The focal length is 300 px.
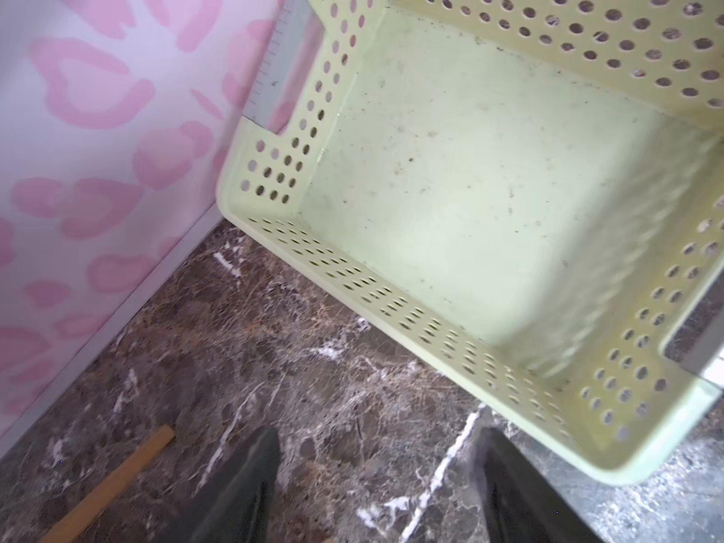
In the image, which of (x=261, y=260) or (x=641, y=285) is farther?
(x=261, y=260)

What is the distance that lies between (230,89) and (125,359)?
279mm

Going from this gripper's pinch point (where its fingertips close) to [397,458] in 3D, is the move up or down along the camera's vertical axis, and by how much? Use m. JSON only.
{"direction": "down", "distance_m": 0.090}

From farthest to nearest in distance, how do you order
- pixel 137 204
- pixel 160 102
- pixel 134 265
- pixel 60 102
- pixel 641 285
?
pixel 134 265
pixel 137 204
pixel 160 102
pixel 60 102
pixel 641 285

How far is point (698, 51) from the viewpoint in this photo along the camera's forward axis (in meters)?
0.155

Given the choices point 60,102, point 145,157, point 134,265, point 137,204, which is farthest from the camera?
point 134,265

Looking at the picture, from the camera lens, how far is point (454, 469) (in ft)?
0.755

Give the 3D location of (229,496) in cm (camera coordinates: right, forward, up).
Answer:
(-2.9, 6.8, -4.6)

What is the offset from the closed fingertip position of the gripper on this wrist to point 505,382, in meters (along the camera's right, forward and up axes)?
(0.083, 0.086, -0.013)

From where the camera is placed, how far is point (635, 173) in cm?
20.2

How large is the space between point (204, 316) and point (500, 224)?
28.8 cm

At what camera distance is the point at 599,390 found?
0.182 m

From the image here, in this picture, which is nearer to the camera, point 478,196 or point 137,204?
point 478,196

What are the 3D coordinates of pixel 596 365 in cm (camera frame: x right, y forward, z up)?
(15.9, 19.7, -5.9)

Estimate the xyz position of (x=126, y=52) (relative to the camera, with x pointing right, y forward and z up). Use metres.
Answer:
(-0.164, 0.220, 0.143)

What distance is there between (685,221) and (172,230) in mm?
435

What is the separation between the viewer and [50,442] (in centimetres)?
34.4

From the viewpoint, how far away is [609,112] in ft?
0.673

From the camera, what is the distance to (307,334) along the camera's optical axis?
280 mm

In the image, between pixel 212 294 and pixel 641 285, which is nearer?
pixel 641 285

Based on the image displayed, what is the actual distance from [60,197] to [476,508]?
1.293ft

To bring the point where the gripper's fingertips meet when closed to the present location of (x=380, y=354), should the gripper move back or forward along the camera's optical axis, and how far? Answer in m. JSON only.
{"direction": "forward", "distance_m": 0.164}

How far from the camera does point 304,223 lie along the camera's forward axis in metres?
0.288

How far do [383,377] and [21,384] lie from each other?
1.251ft

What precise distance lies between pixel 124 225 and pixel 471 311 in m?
0.326

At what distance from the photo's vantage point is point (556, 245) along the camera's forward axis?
8.68 inches

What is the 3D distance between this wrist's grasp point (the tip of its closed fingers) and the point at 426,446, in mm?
169
